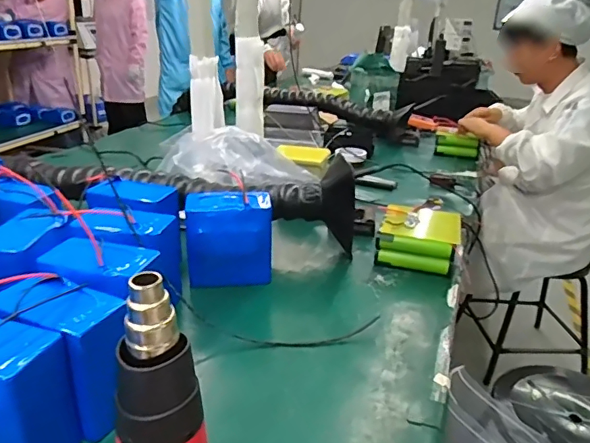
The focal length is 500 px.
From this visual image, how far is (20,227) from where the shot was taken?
0.70 metres

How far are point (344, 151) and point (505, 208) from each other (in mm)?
565

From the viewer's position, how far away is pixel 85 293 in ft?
1.87

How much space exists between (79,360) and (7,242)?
0.26 metres

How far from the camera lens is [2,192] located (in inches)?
31.94

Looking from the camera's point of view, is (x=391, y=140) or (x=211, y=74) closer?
(x=211, y=74)

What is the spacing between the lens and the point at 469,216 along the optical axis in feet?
3.78

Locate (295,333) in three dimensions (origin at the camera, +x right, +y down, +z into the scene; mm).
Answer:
(1, 178, 792)

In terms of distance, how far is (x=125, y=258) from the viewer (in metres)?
0.64

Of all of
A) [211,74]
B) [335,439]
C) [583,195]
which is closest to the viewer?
[335,439]

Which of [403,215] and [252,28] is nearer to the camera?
[403,215]

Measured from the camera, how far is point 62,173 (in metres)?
1.04

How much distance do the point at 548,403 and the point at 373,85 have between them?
1.23 metres

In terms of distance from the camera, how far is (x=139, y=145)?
185.4 cm

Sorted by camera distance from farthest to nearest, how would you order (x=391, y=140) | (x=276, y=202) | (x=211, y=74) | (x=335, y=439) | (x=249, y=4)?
(x=391, y=140) > (x=249, y=4) > (x=211, y=74) > (x=276, y=202) > (x=335, y=439)

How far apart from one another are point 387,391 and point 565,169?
93.9 cm

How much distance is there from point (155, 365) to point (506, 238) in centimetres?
142.7

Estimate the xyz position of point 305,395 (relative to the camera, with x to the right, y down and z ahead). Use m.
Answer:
(0.013, 0.215, 0.616)

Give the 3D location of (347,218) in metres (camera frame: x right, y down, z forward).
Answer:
(0.094, -0.005, 0.899)

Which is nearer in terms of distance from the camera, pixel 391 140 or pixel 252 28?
pixel 252 28

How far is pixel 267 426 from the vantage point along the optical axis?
569 mm

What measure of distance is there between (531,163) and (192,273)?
3.194ft

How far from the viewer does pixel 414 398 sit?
24.61 inches
